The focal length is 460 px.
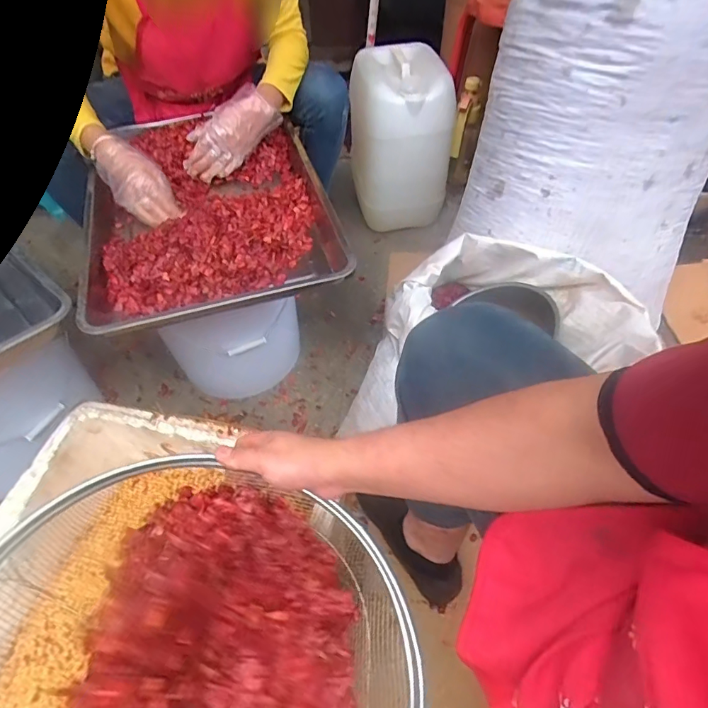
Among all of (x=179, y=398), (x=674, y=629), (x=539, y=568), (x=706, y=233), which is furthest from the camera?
(x=706, y=233)

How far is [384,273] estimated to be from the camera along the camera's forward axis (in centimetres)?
130.5

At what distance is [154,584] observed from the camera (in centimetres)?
36.0

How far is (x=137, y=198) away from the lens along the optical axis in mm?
765

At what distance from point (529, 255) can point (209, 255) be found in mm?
595

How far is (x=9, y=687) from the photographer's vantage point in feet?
1.930

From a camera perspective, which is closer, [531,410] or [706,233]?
[531,410]

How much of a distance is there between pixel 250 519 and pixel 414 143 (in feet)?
3.214

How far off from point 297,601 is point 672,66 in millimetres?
1007

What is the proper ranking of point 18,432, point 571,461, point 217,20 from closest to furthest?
point 571,461
point 18,432
point 217,20

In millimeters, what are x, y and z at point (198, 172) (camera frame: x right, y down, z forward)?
(-288, -336, 859)

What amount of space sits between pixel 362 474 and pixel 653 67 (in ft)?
2.808

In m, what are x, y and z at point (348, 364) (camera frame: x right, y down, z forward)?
(-0.013, 0.026, 1.103)

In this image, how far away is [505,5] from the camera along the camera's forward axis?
0.917m

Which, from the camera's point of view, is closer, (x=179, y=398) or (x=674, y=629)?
(x=674, y=629)

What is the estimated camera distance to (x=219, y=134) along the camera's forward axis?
2.692ft

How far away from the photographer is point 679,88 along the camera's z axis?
2.673ft

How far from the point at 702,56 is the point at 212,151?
868 millimetres

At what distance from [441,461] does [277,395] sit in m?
0.695

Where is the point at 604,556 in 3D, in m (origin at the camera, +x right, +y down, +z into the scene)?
(0.208, 0.168, 0.385)

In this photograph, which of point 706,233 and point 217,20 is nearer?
point 217,20

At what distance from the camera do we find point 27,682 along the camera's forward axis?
574 millimetres

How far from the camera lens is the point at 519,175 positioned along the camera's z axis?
0.942 metres
